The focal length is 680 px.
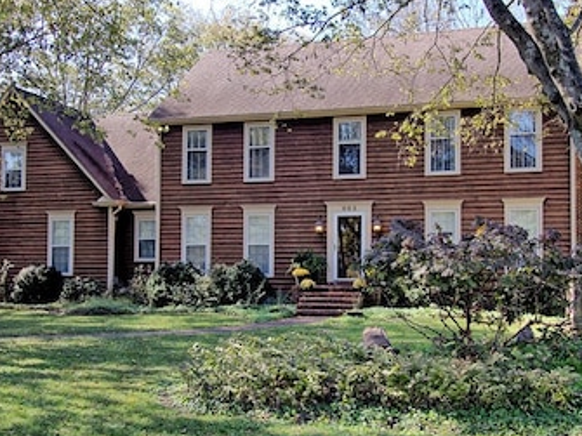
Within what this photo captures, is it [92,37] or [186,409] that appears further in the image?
[92,37]

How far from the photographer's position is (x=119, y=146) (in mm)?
24959

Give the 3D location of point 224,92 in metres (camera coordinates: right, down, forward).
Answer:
(-1.98, -3.77, 21.13)

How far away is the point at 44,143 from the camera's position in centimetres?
2225

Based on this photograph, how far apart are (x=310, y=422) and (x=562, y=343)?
12.6 ft

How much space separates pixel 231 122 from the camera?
67.3ft

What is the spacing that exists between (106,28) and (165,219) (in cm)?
1137

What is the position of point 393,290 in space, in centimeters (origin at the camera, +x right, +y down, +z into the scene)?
(118, 84, 774)

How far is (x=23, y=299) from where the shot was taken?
67.8 feet

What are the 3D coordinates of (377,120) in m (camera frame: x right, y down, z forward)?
(2.43, -2.69, 19.07)

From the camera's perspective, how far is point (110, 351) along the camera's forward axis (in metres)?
10.2

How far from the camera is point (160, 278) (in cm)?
1926

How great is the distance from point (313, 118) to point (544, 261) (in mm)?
13155

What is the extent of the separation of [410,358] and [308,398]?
1.19m

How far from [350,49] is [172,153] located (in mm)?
9607

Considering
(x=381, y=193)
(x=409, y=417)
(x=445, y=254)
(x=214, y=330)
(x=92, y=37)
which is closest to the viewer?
(x=409, y=417)

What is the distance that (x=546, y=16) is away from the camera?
950 centimetres

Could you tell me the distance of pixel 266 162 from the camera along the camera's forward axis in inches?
798

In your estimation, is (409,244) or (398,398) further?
(409,244)

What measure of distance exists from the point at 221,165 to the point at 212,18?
15.3 m

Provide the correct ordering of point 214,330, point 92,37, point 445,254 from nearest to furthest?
1. point 445,254
2. point 92,37
3. point 214,330

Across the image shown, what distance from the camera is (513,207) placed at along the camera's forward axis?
58.4 ft
